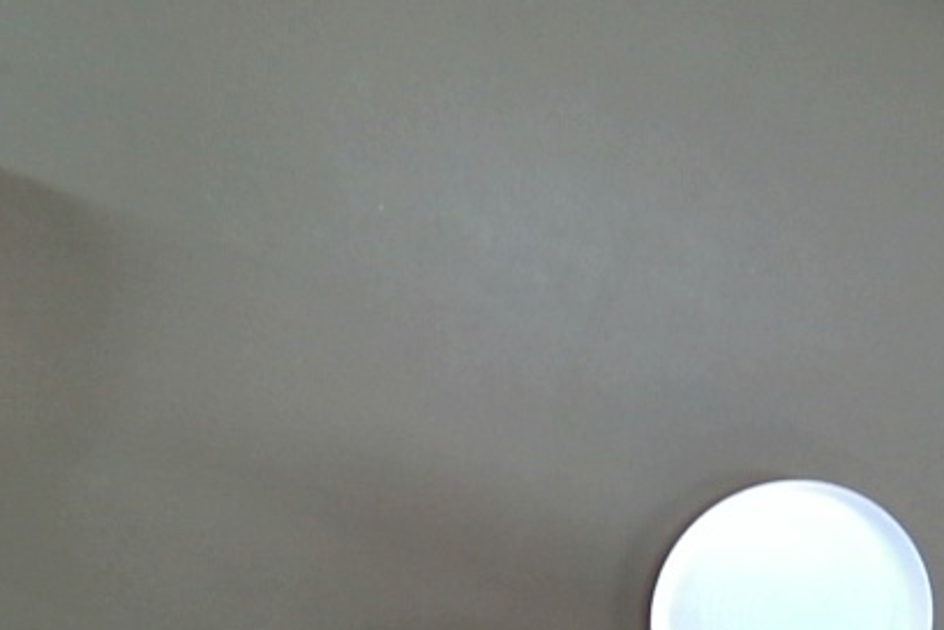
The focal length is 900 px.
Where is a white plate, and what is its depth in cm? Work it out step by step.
Location: (792, 598)
Edge pixels: (652, 618), (931, 618)
Apparent size = 931 - 652 = 279 px
True size: about 18.5 cm
Distance = focal length * true size / apparent size = 900 * 18.5 / 279 = 59.7 cm
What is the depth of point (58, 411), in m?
0.579
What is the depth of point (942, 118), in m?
0.571
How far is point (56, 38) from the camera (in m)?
0.556
